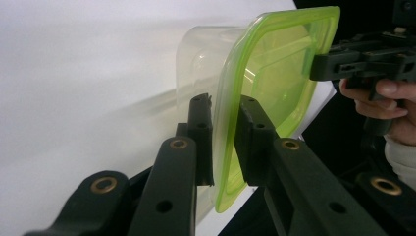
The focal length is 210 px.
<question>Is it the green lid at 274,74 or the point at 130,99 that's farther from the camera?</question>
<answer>The green lid at 274,74 is the farther one.</answer>
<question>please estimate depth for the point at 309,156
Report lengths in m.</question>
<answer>The depth is 0.070 meters.</answer>
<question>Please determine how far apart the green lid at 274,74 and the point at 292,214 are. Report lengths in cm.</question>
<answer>My estimate is 14.2 centimeters.</answer>
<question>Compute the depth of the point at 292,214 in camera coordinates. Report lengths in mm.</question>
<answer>68 millimeters or so.</answer>
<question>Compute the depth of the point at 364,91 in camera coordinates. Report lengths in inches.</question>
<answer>9.0 inches, roughly.</answer>
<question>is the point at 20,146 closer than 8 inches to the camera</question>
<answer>yes</answer>
